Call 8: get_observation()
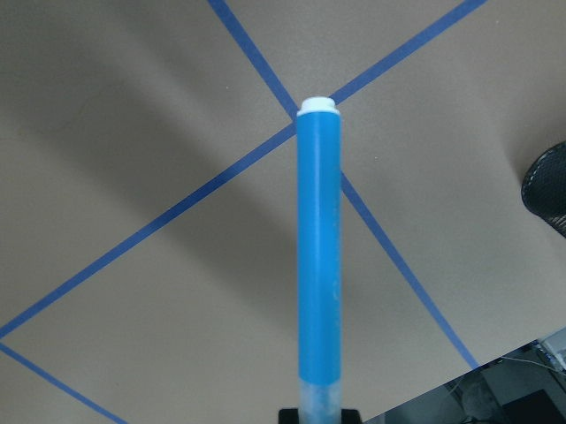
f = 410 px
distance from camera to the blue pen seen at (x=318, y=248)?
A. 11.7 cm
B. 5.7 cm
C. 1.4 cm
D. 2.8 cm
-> A
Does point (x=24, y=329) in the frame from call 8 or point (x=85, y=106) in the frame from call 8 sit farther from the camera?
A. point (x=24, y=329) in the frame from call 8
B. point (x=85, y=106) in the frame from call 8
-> A
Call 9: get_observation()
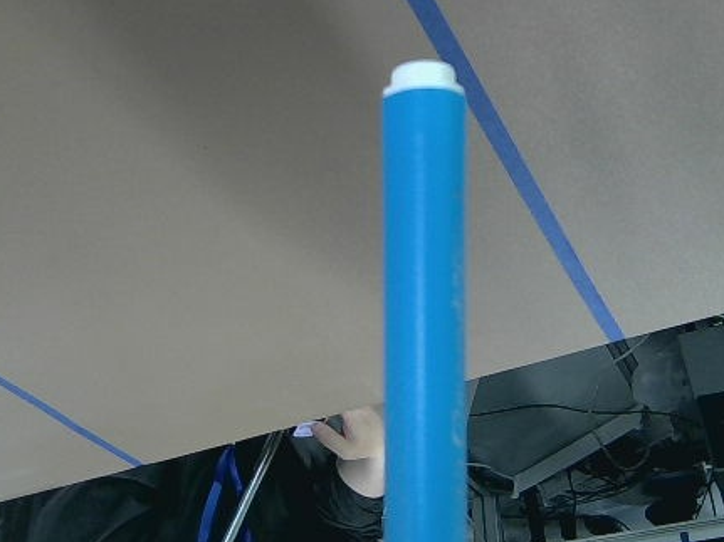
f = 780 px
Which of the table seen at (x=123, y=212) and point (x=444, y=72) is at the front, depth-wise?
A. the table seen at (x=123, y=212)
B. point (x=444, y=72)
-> B
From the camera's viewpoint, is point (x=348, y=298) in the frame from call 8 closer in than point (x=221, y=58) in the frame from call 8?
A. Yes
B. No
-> B
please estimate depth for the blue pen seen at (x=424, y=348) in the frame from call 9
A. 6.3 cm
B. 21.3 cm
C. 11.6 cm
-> C
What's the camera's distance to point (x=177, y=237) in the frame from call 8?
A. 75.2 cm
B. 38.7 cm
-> B
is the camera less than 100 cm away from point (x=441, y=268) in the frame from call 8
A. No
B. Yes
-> B
